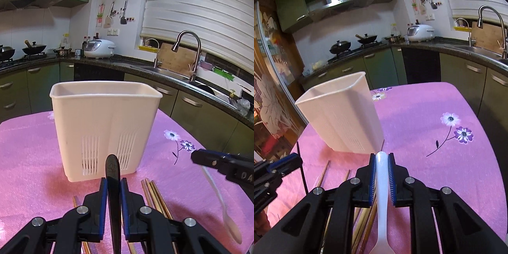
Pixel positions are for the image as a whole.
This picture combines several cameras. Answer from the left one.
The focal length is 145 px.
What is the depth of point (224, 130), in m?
0.638
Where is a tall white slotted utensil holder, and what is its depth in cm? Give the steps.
Position in the image: (106, 124)
Opposite edges: (56, 133), (154, 120)
Span in pixels = √((154 - 56)² + (133 - 120)²) = 99 px
Physical span ≈ 13.2 cm
Distance = focal length × physical span / span in pixels = 145 × 13.2 / 99 = 19.3 cm
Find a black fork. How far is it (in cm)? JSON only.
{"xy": [114, 204], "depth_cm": 11.6}
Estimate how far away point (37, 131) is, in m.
0.349
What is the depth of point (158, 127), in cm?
42.4
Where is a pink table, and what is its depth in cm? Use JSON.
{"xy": [20, 162], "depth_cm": 25.7}
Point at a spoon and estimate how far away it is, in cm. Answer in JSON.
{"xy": [222, 204], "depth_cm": 22.1}
